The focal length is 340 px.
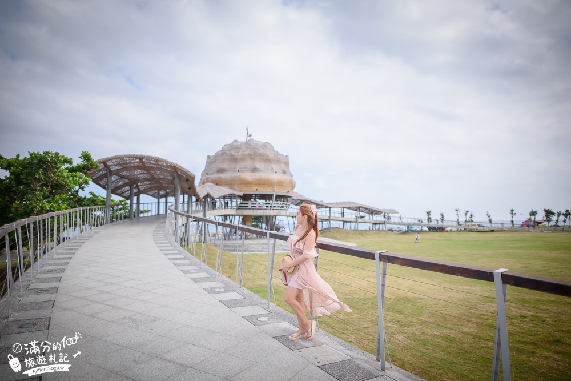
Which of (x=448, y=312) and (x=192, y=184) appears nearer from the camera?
(x=448, y=312)

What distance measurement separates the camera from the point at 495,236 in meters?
37.2

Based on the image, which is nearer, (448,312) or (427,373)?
(427,373)

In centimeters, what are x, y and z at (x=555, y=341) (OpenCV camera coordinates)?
(473, 265, 599)

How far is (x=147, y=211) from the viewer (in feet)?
112

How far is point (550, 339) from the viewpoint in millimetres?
6078

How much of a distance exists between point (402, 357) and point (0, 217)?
48.0 feet

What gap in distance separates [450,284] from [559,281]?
10.5 metres

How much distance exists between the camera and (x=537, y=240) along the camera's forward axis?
28.8 m

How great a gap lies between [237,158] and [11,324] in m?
39.7

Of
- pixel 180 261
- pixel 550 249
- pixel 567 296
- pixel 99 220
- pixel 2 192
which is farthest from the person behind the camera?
pixel 550 249

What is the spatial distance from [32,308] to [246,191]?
37.6 meters

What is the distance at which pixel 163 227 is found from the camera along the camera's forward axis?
17.4m

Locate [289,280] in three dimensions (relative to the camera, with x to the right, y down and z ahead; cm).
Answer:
(4, 92, 350)

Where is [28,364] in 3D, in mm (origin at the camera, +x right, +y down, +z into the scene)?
(-2074, 1404, 2760)

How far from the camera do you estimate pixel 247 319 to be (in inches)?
157

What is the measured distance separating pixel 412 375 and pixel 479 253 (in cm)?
2027

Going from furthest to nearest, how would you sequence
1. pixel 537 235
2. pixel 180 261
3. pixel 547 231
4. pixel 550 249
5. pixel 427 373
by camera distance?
pixel 547 231 > pixel 537 235 > pixel 550 249 > pixel 180 261 > pixel 427 373

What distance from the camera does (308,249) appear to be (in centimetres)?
332

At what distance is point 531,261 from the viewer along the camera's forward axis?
1530 centimetres

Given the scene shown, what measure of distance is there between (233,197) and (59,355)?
39.0m

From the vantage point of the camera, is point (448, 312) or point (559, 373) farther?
point (448, 312)

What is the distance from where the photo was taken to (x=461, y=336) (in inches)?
256
